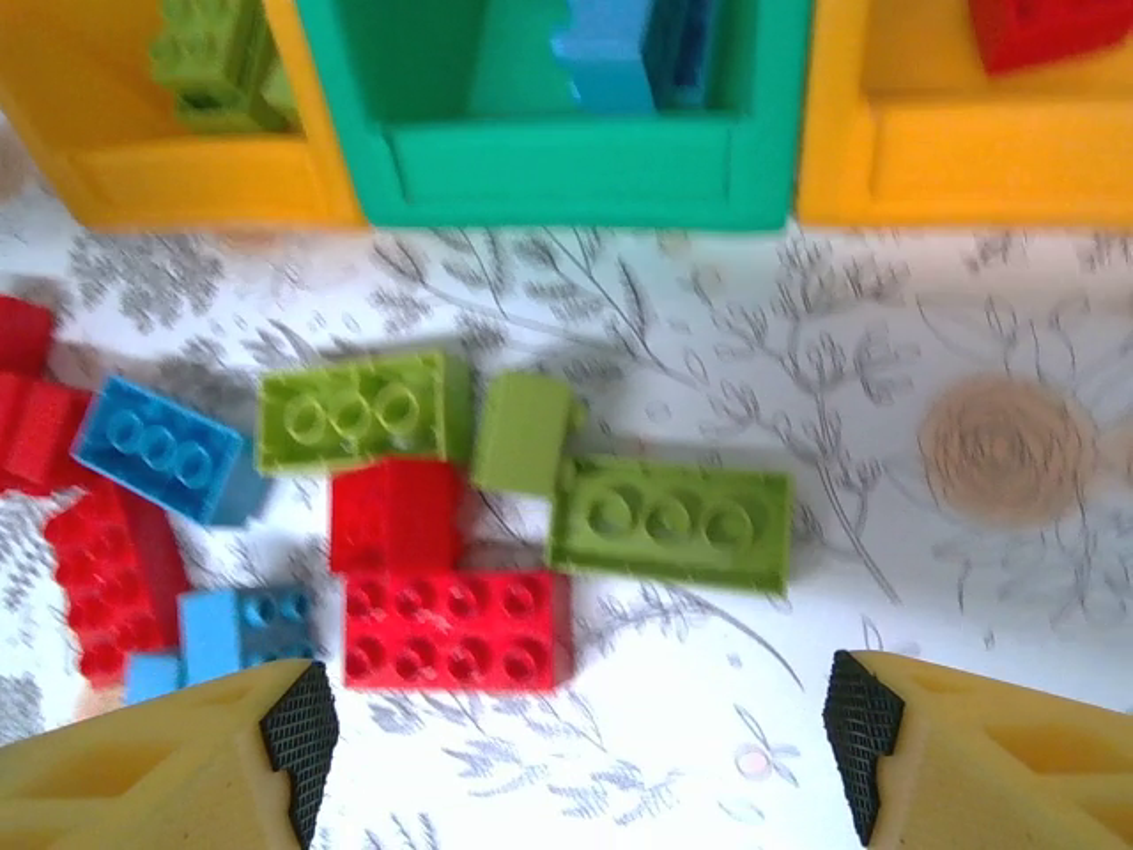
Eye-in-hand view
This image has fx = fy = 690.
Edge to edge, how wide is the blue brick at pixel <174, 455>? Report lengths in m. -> 0.03
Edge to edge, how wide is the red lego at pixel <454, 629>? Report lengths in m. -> 0.03
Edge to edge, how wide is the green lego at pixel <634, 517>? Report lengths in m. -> 0.03
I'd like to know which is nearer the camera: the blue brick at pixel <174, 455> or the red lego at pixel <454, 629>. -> red lego
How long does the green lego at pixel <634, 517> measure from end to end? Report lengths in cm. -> 6
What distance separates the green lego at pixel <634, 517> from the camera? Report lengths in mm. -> 189
